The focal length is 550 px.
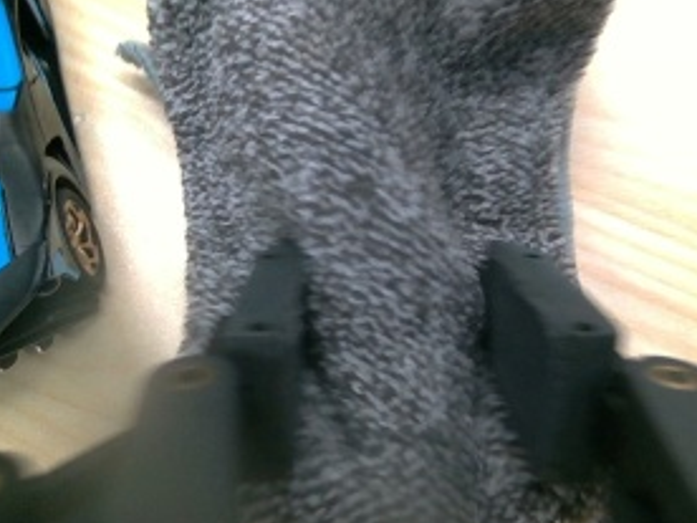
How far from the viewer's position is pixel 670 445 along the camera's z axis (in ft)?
0.174

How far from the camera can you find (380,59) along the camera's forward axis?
0.274 ft

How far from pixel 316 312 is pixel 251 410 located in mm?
17

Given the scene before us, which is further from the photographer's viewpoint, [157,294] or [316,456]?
[157,294]

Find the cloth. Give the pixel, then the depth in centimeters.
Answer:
[382, 140], 8.2 centimeters

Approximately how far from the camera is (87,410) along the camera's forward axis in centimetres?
11.6

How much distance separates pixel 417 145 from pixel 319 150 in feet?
0.051

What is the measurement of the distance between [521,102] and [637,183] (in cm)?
6.2

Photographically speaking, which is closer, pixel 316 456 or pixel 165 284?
pixel 316 456

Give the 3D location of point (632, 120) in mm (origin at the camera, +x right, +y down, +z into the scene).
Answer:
(75, -37, 143)

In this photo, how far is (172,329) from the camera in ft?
0.400

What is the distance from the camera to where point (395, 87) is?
0.084 m

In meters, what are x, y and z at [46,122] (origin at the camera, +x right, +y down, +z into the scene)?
(-0.068, -0.031, 0.122)

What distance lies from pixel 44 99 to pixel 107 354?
6.1 centimetres

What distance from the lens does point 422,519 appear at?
0.074 m

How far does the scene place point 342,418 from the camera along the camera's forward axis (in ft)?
0.251

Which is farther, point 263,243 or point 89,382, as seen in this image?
point 89,382

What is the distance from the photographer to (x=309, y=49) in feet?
0.276
